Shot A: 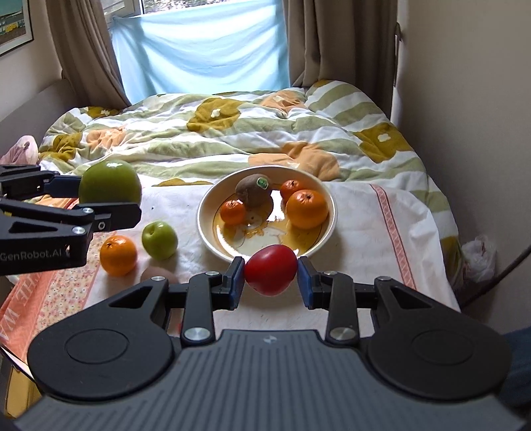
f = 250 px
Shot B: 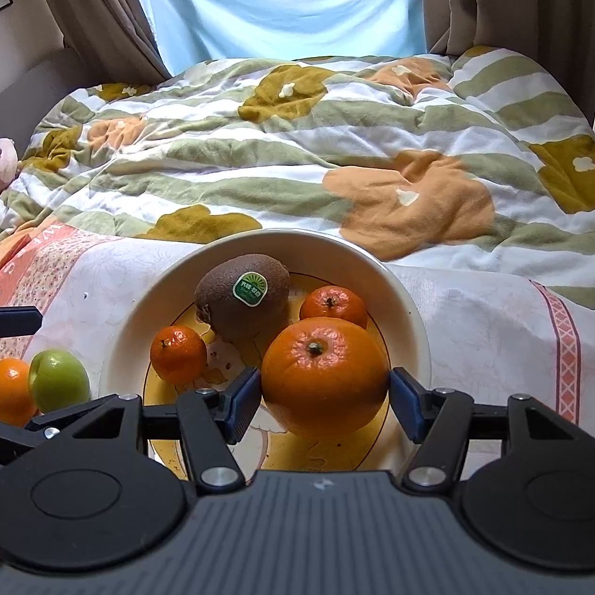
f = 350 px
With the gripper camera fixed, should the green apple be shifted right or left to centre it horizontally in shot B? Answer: Right
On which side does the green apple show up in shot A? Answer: Left
